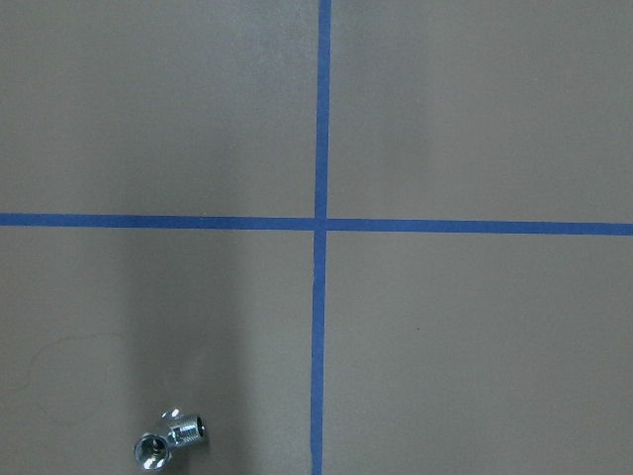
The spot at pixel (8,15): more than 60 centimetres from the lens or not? No
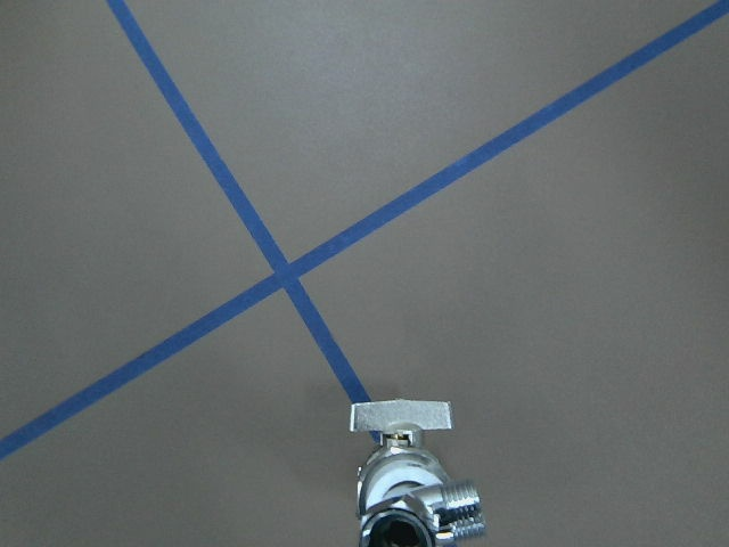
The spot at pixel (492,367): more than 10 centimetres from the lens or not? Yes
